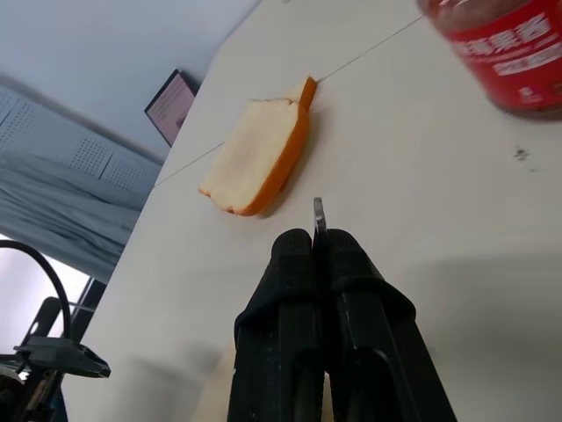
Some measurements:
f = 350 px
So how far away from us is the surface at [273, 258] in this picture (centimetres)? In this image, the depth of the surface at [273, 258] is roughly 7.9 cm.
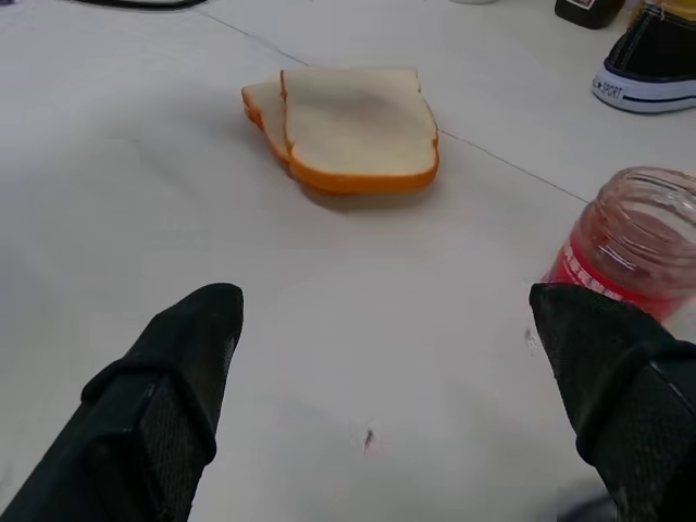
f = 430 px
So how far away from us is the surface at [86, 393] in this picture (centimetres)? In this image, the depth of the surface at [86, 393] is roughly 6.4 cm.
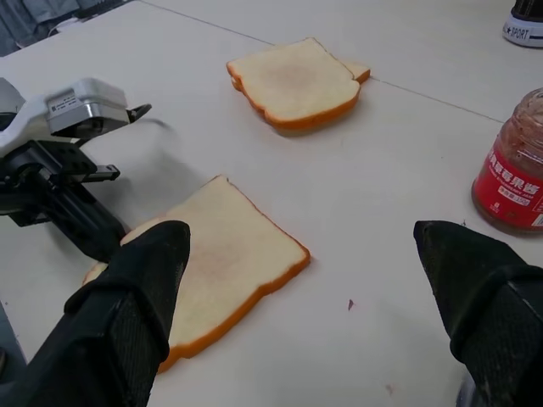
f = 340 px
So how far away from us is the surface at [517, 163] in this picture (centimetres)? In this image, the depth of the surface at [517, 163] is roughly 19.4 cm.
